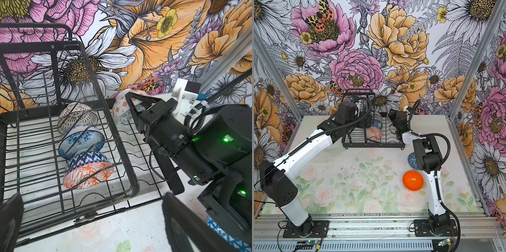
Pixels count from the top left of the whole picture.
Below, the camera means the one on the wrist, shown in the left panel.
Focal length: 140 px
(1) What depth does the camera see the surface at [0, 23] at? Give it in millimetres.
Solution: 187 millimetres
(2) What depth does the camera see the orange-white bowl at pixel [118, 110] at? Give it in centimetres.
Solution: 34.7 centimetres
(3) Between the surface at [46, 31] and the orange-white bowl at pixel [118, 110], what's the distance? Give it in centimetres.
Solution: 23.3 centimetres
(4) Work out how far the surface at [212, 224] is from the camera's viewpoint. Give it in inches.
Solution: 15.7 inches
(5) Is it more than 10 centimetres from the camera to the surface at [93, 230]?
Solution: yep
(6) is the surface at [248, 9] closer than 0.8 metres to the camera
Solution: yep
